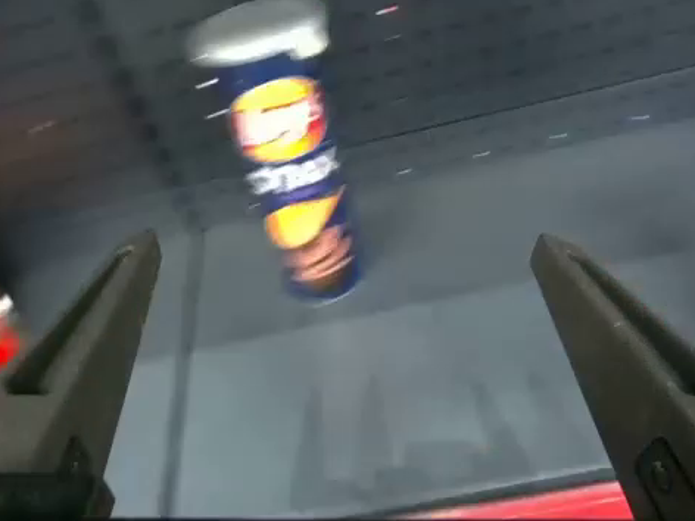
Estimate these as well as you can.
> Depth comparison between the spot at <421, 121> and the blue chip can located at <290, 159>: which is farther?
the spot at <421, 121>
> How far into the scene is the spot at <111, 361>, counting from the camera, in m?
0.093 m
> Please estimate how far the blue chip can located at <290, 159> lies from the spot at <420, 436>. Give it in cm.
18.5 cm
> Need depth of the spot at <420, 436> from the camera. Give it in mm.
295 mm
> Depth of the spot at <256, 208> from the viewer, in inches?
18.6 in
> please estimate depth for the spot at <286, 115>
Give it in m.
0.264 m
